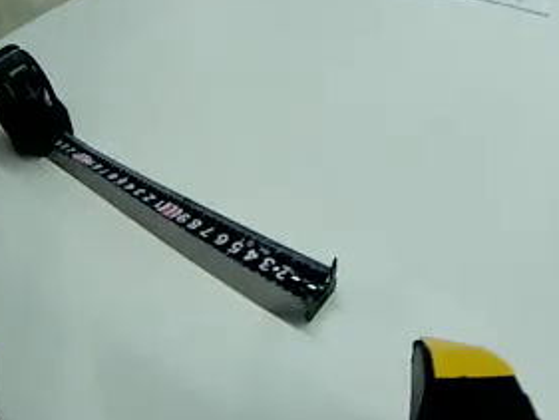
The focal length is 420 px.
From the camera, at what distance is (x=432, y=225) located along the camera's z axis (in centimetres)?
22.3

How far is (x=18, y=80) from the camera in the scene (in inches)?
10.69

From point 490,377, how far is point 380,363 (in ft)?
0.285

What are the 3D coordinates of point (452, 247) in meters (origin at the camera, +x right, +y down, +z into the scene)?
(0.093, 0.022, 0.213)

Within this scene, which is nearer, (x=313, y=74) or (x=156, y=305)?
(x=156, y=305)

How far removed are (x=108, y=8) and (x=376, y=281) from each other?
1.816 feet

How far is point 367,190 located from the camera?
246 millimetres

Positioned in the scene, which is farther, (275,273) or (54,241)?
(54,241)

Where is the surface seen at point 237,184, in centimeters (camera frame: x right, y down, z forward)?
(-2.6, -1.6, 26.0)

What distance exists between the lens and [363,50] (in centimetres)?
35.6

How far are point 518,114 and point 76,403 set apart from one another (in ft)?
1.102

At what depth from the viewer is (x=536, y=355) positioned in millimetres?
166

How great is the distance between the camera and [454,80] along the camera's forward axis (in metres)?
0.312

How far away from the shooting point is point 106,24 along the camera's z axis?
487mm

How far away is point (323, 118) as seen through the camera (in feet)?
0.972

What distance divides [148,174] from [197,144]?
4.2 centimetres

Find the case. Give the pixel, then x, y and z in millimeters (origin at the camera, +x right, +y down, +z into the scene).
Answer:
(20, 98), at (-201, -84, 276)

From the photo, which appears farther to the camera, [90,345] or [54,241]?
[54,241]
